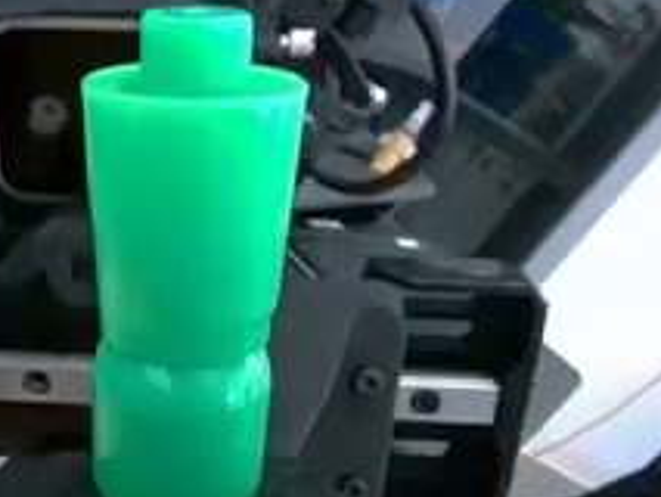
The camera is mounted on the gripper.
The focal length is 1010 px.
Where along the depth axis is the surface at x=488, y=147, counting from the camera? Answer: 357.6 cm.
i need the depth for the surface at x=190, y=79 Answer: The depth is 7.8 cm.
Find the depth of the surface at x=296, y=364. Answer: The surface at x=296, y=364 sits about 19.0 cm away.
